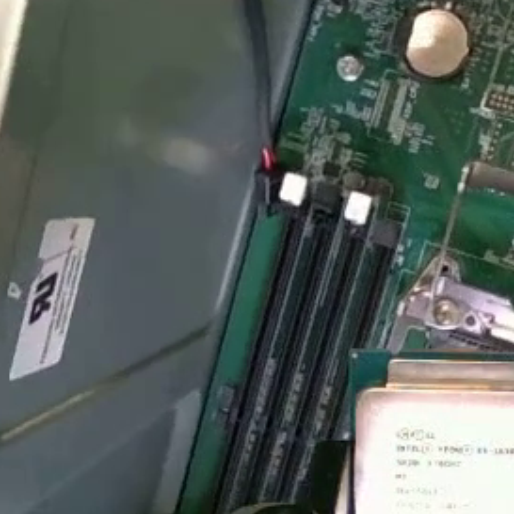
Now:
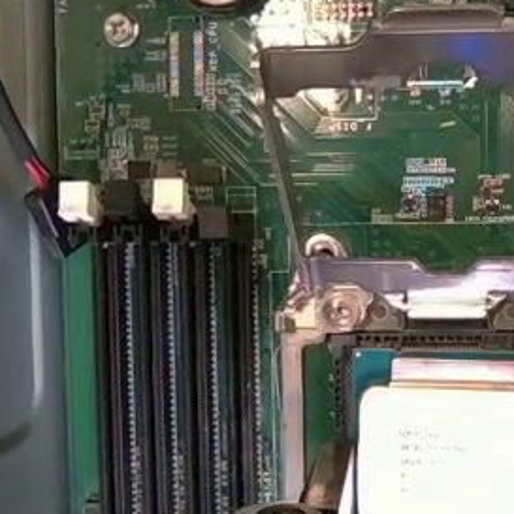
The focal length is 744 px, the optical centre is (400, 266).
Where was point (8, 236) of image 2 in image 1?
[233, 193]
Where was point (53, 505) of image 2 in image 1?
[204, 381]
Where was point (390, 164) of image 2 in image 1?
[510, 222]
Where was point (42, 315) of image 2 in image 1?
[236, 251]
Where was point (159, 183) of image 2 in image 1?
[354, 195]
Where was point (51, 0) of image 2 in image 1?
[305, 30]
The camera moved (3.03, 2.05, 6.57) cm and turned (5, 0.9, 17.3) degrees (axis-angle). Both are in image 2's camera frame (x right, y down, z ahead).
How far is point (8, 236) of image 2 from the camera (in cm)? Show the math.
Match in image 1: (233, 193)
Lens distortion: small
With the camera's turn undone = (233, 193) rotated by (-5, -0.9, -17.3) degrees = (217, 312)
Shift in x = 217 - 8 = 209 px
Pixels from centre = 217 - 400 = -183 px
Depth = (focal length * move right - pixels from centre * move ahead) / shift = (744 * 3.03 - (-183) * 6.57) / 209 = (2254.32 - (-1202.31)) / 209 = 3456.63 / 209 = 16.5 cm
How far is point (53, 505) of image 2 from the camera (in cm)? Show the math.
Match in image 1: (204, 381)
Lens distortion: small
With the camera's turn undone = (204, 381) rotated by (-5, -0.9, -17.3) degrees = (241, 505)
Shift in x = 241 - 53 = 188 px
Pixels from centre = 241 - 400 = -159 px
Depth = (focal length * move right - pixels from centre * move ahead) / shift = (744 * 3.03 - (-159) * 6.57) / 188 = (2254.32 - (-1044.63)) / 188 = 3298.95 / 188 = 17.5 cm
